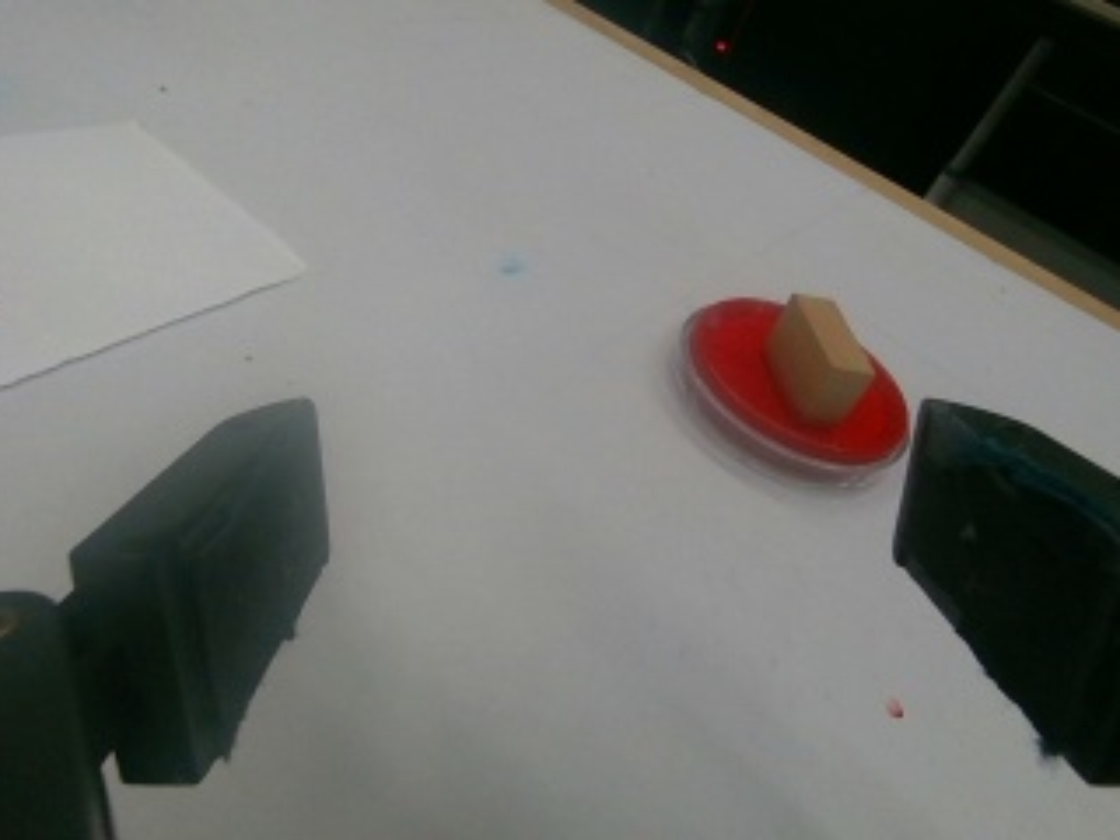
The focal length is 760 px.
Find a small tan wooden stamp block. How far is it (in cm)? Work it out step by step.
Location: (824, 358)
Opposite edges: (785, 308), (850, 412)
Span in the image = √((850 - 785)² + (412 - 308)²) = 123 px
True span ≈ 3.8 cm
Depth = focal length × true span / span in the image = 760 × 3.8 / 123 = 23.5 cm
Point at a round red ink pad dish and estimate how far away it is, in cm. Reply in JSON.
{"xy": [729, 397], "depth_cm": 22.8}
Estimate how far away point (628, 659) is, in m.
0.170
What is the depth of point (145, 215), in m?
0.233
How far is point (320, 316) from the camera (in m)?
0.222
